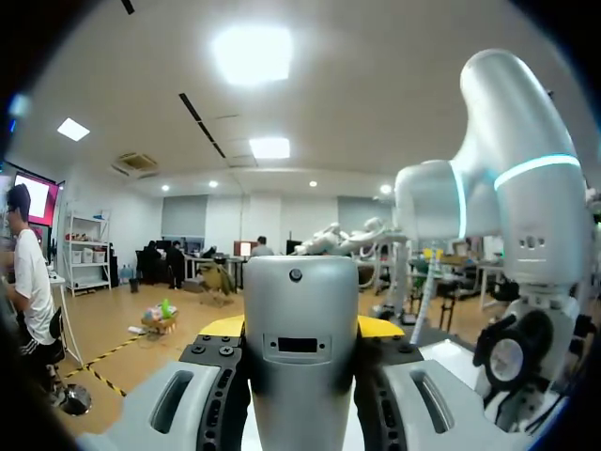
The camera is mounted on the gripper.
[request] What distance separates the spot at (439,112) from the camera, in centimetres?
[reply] 165.8
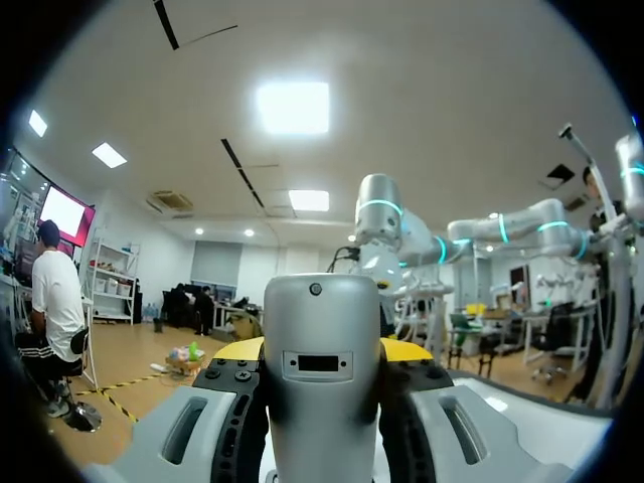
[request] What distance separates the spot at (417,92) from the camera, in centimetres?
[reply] 132.1
